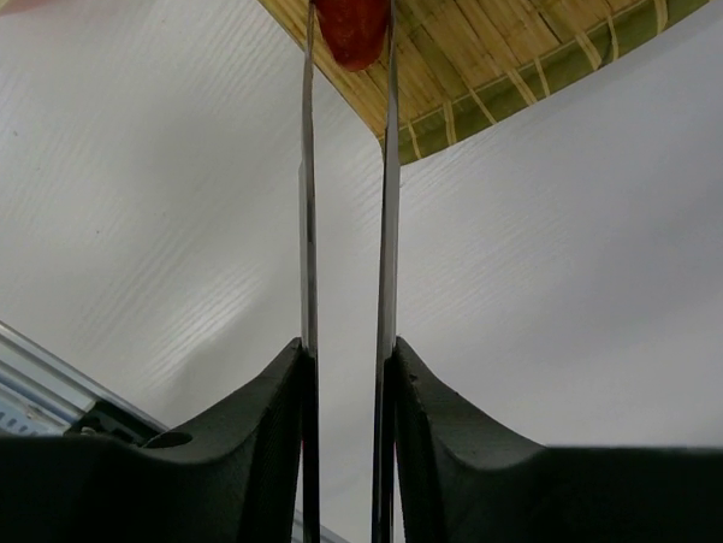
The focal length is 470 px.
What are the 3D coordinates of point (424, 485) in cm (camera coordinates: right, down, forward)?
(0.9, 3.2, 7.0)

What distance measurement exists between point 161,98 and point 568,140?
0.205 metres

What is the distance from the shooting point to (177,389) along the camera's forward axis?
372 millimetres

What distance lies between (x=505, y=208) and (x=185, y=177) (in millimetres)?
178

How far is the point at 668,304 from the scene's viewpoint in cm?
27.5

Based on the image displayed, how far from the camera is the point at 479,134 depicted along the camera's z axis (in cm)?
23.3

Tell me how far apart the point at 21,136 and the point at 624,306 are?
14.24 inches

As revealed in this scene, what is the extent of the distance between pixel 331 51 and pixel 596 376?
264 mm

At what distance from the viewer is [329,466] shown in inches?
16.05

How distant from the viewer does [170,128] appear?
249 millimetres

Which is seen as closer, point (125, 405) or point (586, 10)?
point (586, 10)

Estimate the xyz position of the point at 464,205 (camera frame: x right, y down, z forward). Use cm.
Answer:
(5.6, -3.6, 25.5)

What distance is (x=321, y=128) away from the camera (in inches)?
9.45

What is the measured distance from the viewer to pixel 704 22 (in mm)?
197

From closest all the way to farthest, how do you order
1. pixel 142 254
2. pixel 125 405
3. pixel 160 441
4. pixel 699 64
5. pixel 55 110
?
pixel 160 441 < pixel 699 64 < pixel 55 110 < pixel 142 254 < pixel 125 405

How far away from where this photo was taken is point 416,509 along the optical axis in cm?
7.8

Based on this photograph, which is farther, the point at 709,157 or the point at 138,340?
the point at 138,340

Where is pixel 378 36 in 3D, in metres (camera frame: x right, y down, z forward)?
(0.006, -0.090, 0.181)

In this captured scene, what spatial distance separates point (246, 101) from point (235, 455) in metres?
0.212

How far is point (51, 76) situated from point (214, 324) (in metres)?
0.172

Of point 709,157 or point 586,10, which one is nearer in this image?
point 586,10

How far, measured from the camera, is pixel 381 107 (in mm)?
206

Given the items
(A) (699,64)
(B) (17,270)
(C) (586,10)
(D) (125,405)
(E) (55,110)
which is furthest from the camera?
(D) (125,405)
